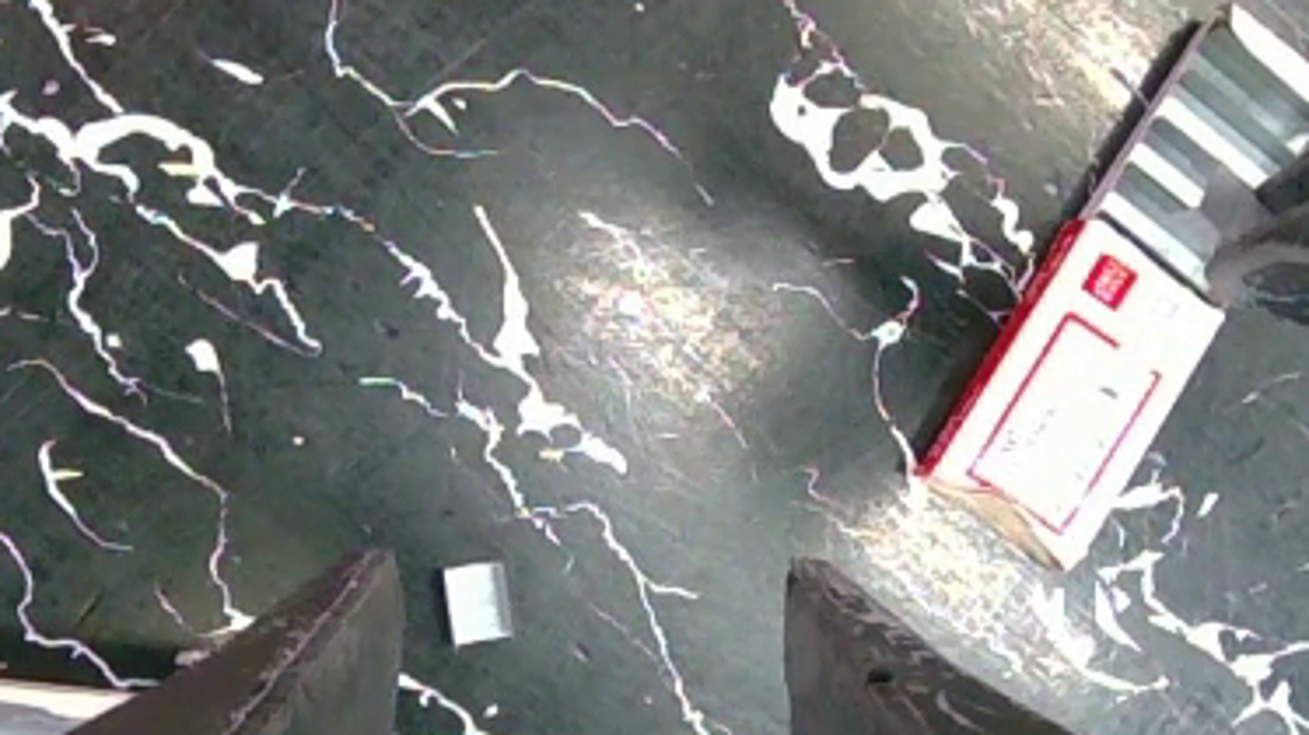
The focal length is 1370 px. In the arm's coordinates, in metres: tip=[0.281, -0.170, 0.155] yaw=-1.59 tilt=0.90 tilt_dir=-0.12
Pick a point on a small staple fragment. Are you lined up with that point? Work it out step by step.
Small staple fragment: at (477, 600)
Spot straight below the gripper: (507, 521)
Gap right in the image ~ -0.007 m
Gap up in the image ~ -0.016 m
Image right, in the arm's axes = (cos(yaw), sin(yaw)) = (cos(-1.59), sin(-1.59)) = (-0.019, -1.000)
Image up, in the arm's axes = (-sin(yaw), cos(yaw)) = (1.000, -0.019)
Move = gap right * image right + gap up * image up = -0.007 * (-0.019, -1.000) + (-0.016) * (1.000, -0.019) = (-0.016, 0.007) m
Target = tip + move = (0.281, -0.170) + (-0.016, 0.007) = (0.265, -0.163) m
Distance to move = sqrt((-0.016)**2 + 0.007**2) = 0.017 m
Lined up (within 0.02 m)? 0.017 < 0.02, so yes
